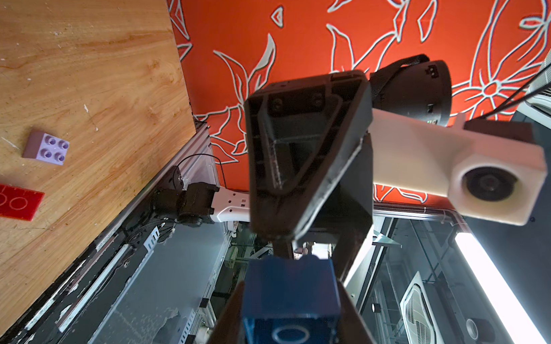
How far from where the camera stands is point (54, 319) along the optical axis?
1.138ft

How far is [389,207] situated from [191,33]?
844 millimetres

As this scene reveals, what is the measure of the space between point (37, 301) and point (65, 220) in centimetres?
10.0

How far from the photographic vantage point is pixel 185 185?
0.665 meters

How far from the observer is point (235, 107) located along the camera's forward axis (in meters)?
0.736

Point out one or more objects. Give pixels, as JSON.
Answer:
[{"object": "blue brick", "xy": [291, 317]}]

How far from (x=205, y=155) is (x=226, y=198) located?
0.296 meters

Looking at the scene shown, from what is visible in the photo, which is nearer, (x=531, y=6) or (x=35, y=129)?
(x=35, y=129)

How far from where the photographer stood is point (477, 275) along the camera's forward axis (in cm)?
62.7

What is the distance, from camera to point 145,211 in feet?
1.655

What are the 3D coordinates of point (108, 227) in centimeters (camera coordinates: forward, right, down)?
(42.2, -29.6, 9.2)

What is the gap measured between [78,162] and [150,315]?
0.383 metres

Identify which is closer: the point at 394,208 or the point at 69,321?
the point at 69,321

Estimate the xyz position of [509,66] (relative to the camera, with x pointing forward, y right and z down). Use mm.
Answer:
(532, 596, -252)

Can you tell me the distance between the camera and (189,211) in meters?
0.514

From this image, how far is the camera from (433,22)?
0.519 m

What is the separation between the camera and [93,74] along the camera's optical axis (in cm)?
37.0

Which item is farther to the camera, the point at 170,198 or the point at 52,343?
the point at 170,198
